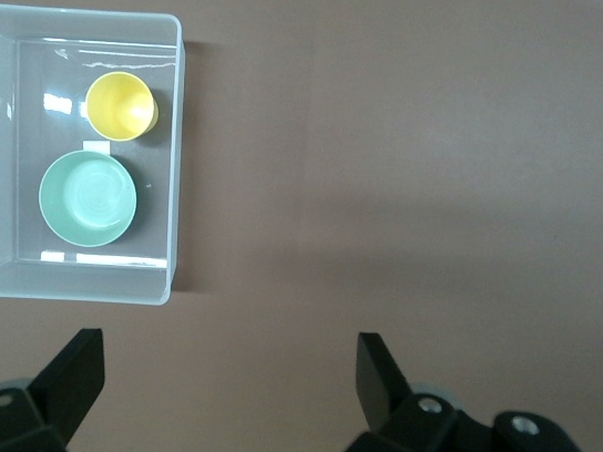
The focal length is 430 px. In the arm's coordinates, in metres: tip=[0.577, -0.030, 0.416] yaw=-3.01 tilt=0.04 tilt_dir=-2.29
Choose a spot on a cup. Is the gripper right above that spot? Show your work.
Cup: at (119, 106)
Going straight down, the gripper lands at: (241, 221)
Gap right in the picture ≈ -0.146 m
Gap up in the picture ≈ 0.152 m
Picture right, in the arm's axes = (cos(yaw), sin(yaw)) = (cos(-3.01), sin(-3.01)) = (-0.991, -0.131)
Picture up, in the arm's axes = (-sin(yaw), cos(yaw)) = (0.131, -0.991)
Move = gap right * picture right + gap up * picture up = -0.146 * (-0.991, -0.131) + 0.152 * (0.131, -0.991) = (0.165, -0.132) m
New position = tip + move = (0.577, -0.030) + (0.165, -0.132) = (0.742, -0.162) m
Length of the move = sqrt(0.165^2 + (-0.132)^2) = 0.211 m
Lined up (within 0.02 m)? 0.211 >= 0.02, so no
